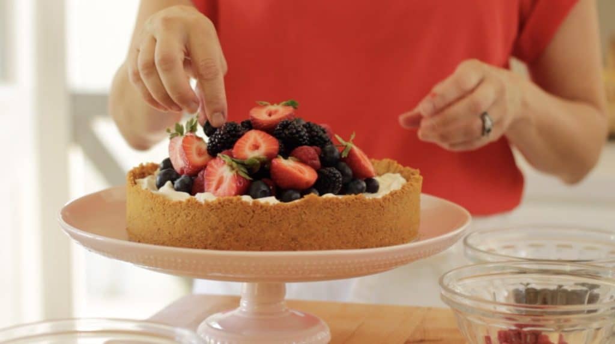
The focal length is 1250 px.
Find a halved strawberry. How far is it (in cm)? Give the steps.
Pixel: (187, 149)
Endpoints: (179, 123), (193, 175)
Span in the image = √((193 − 179)² + (175 − 123)²) = 54 px
Physical span ≈ 4.1 cm
Distance from the camera = focal length × physical span ÷ span in the image = 1250 × 4.1 ÷ 54 = 94.9 cm
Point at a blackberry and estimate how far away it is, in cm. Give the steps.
Pixel: (224, 138)
Endpoints: (207, 152), (239, 125)
Span in the image = √((239 − 207)² + (152 − 125)²) = 42 px
Physical span ≈ 3.2 cm
Distance from the camera = focal length × physical span ÷ span in the image = 1250 × 3.2 ÷ 42 = 95.2 cm
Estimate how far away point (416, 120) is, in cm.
114.2
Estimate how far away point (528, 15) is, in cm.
128.9
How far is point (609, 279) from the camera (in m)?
0.877
